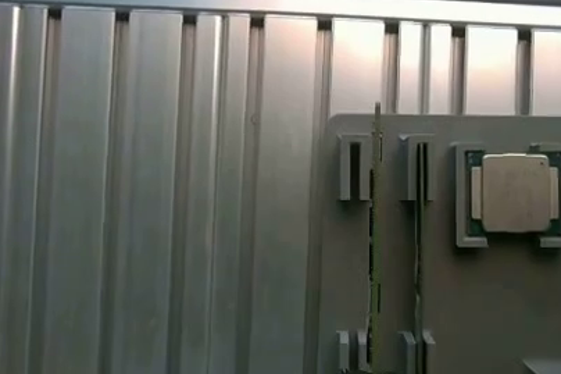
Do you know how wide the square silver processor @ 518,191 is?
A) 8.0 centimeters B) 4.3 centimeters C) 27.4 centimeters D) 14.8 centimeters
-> B
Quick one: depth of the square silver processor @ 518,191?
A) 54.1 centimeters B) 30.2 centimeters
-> B
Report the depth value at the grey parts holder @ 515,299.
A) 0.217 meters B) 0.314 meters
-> B
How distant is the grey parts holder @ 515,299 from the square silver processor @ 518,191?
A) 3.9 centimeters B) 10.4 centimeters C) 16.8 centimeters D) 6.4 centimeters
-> D
